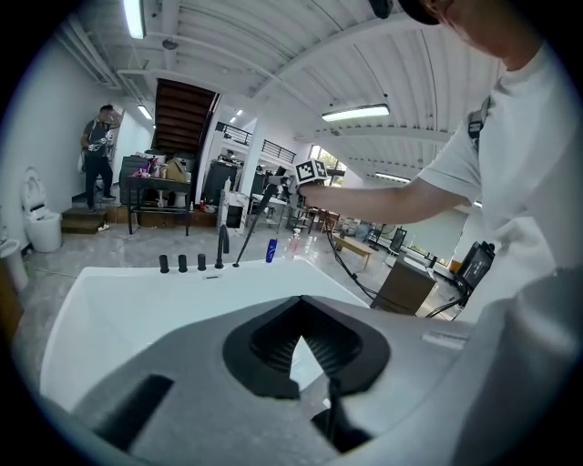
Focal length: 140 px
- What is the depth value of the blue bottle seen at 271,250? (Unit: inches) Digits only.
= 37.0
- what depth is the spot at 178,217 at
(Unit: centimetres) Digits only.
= 214.0
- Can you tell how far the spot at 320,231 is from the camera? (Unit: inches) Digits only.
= 187.1
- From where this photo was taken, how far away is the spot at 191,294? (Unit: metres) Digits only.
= 0.550
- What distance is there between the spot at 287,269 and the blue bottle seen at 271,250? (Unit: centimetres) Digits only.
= 18.6
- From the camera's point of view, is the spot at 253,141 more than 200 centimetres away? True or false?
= True
